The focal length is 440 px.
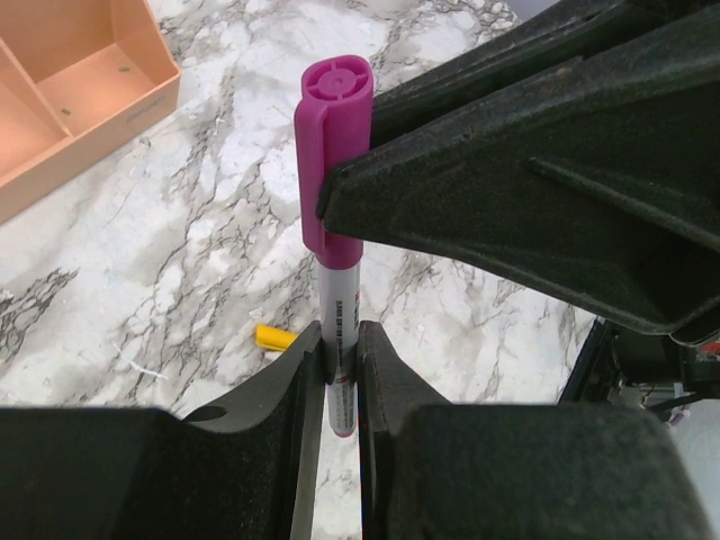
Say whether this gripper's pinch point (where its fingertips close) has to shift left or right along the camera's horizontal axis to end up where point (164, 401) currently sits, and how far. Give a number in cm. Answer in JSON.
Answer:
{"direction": "left", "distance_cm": 12.1}

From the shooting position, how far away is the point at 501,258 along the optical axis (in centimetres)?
8.9

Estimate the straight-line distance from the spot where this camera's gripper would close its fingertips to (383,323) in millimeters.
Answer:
217

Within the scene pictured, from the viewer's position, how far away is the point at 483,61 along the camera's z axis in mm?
77

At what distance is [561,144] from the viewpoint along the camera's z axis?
7.2 centimetres

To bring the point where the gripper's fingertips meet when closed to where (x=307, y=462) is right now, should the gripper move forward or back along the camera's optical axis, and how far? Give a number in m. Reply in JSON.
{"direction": "back", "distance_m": 0.056}

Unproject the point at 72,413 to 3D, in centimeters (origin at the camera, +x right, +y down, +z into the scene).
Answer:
(-2.3, 1.1, 3.4)

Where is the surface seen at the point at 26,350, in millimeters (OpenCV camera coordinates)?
(-197, 43, 255)

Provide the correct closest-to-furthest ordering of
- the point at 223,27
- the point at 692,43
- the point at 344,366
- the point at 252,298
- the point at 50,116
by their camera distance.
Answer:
1. the point at 692,43
2. the point at 344,366
3. the point at 50,116
4. the point at 252,298
5. the point at 223,27

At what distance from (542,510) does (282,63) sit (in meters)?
0.406

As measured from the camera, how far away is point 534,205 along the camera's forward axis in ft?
0.269

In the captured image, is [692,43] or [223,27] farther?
[223,27]

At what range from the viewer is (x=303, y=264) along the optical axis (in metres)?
0.343

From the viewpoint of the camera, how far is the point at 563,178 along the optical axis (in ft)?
0.249

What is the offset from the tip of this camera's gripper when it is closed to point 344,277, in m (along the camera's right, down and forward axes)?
(0.003, -0.018, -0.052)

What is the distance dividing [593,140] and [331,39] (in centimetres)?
39.1

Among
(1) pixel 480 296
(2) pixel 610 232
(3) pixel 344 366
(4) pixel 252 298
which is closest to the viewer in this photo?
(2) pixel 610 232

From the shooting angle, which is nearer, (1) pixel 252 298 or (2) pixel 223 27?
(1) pixel 252 298

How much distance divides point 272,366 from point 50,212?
10.01 inches

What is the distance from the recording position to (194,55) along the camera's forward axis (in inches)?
13.43

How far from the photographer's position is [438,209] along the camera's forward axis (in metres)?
0.081

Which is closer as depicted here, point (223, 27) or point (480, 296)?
point (223, 27)

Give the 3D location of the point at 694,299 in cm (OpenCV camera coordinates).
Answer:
(6.7, 0.5, 8.9)

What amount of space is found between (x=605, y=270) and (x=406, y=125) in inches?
2.13

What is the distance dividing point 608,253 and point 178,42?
35.9cm

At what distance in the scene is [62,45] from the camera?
0.909ft

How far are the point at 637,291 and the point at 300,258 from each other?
0.271m
